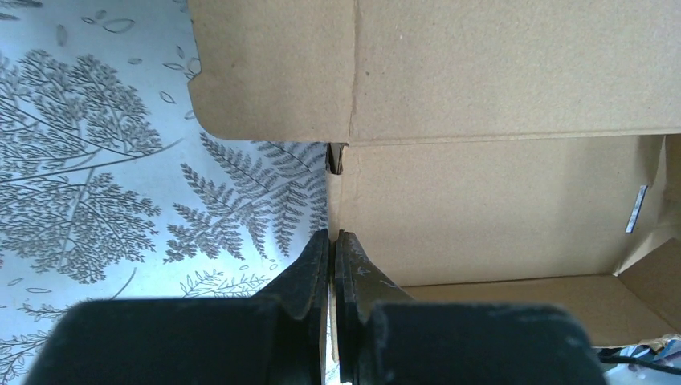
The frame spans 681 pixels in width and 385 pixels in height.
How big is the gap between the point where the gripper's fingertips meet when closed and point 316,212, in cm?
5.3

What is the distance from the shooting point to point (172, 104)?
156 mm

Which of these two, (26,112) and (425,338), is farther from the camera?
(26,112)

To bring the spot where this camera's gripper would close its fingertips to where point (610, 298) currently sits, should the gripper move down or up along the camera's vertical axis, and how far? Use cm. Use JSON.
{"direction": "down", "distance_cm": 4.0}

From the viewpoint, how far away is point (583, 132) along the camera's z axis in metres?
0.12

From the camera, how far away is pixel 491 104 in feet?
0.34

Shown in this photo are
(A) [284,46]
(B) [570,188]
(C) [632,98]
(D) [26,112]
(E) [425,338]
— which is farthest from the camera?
(B) [570,188]

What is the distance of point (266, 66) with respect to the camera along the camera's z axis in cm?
8.8

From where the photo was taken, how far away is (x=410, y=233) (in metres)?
0.19

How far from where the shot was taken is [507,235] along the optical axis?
198 millimetres

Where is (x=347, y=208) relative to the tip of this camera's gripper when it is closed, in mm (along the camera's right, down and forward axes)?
(5, -13, 30)

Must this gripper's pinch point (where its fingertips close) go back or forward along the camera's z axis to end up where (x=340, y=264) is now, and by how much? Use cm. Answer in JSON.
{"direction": "back", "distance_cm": 4.7}

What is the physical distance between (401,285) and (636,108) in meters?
0.14

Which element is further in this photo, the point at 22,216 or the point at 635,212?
the point at 635,212

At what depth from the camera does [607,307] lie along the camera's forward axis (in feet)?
0.63

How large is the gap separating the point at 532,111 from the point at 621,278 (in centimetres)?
16.7

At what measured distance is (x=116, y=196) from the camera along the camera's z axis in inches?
6.33

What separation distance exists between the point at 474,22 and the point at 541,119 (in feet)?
0.13

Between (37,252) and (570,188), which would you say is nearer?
(37,252)

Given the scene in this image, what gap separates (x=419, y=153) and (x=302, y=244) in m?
0.09

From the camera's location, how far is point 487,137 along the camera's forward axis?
11.2cm

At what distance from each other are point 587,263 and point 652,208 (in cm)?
4.6

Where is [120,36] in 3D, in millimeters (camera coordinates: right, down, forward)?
(-92, -66, 141)

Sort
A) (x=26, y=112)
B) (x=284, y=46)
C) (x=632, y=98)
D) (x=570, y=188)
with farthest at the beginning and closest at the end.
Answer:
1. (x=570, y=188)
2. (x=26, y=112)
3. (x=632, y=98)
4. (x=284, y=46)

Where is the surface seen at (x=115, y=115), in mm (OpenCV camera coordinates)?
(-100, -35, 150)

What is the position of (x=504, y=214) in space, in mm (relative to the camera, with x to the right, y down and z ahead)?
(91, 10, 192)

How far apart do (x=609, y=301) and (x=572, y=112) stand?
0.471 ft
